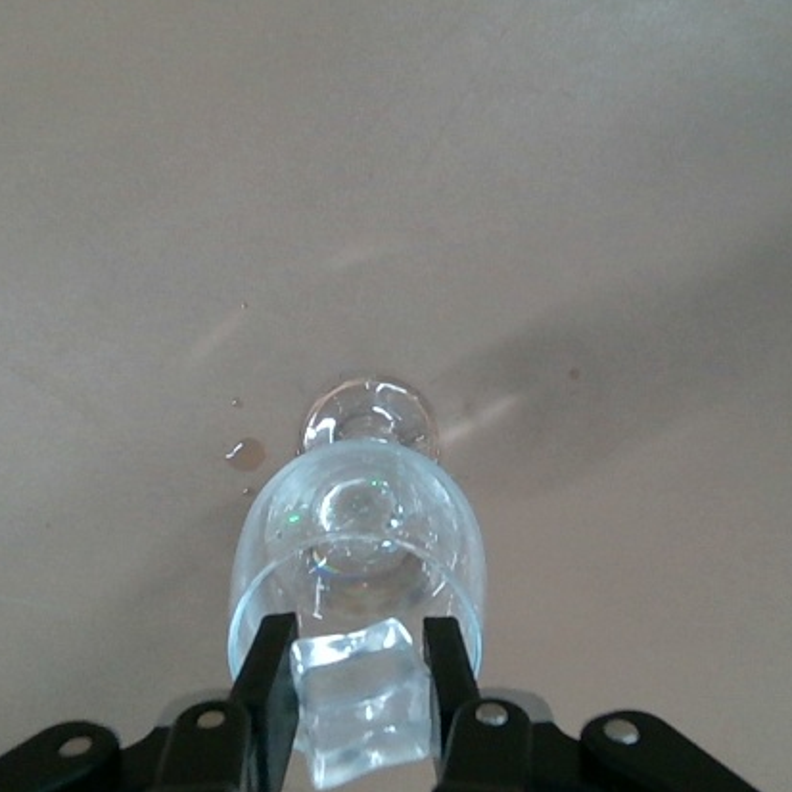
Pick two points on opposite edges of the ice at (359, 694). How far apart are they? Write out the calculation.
True span ≈ 2.6 cm
Endpoints: (345, 635), (377, 767)
Span in pixels = √((377 − 345)² + (767 − 635)²) = 136 px
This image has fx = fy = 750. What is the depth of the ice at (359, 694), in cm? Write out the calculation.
Distance from the camera = focal length × true span / span in pixels = 750 × 2.6 / 136 = 14.3 cm
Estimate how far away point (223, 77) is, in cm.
34.5
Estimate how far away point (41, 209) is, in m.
0.354
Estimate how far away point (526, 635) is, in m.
0.402
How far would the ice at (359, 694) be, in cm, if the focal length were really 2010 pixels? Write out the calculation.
Distance from the camera = focal length × true span / span in pixels = 2010 × 2.6 / 136 = 38.4 cm
